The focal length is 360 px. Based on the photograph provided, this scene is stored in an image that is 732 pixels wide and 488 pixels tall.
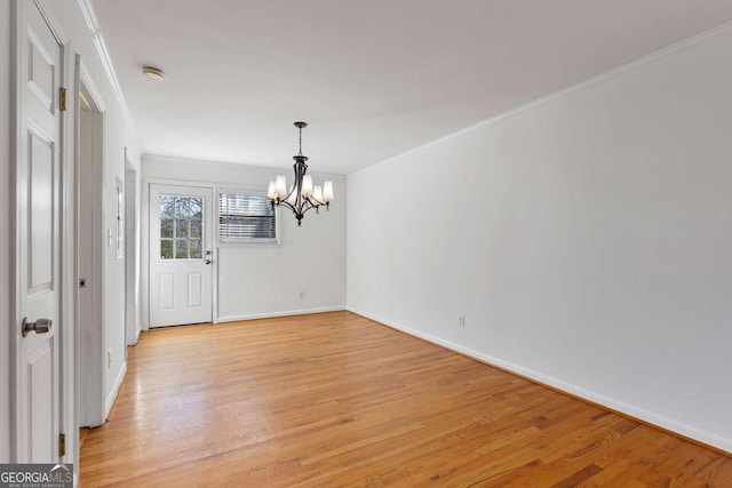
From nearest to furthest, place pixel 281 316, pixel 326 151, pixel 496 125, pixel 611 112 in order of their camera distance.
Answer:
1. pixel 611 112
2. pixel 496 125
3. pixel 326 151
4. pixel 281 316

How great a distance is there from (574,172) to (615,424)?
1887mm

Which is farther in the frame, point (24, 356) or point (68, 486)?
point (68, 486)

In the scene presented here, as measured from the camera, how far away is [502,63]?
255 centimetres

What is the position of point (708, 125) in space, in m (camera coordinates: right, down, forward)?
(2.11, -0.73, 2.24)

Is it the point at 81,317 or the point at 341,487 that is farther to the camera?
the point at 81,317

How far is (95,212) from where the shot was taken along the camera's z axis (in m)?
2.41

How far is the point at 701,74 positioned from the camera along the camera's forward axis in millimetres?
2273

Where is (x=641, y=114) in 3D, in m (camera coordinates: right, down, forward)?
(1.94, -0.91, 2.56)

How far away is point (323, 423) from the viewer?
2496 mm

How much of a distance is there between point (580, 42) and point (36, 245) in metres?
3.03

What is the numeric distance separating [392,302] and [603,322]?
114 inches

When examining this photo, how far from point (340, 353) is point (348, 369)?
505mm

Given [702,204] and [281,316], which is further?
[281,316]

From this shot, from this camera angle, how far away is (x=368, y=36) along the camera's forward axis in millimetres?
2232

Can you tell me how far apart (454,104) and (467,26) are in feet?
3.83

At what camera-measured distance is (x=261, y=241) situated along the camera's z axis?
582cm

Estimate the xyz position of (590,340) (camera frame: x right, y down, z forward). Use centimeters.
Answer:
(176, 75, 284)

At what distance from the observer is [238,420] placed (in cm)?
254

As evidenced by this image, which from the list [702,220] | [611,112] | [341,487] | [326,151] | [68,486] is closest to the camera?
[68,486]

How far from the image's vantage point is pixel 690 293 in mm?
2314

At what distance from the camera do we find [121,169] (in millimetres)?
3299

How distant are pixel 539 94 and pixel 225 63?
2.50m
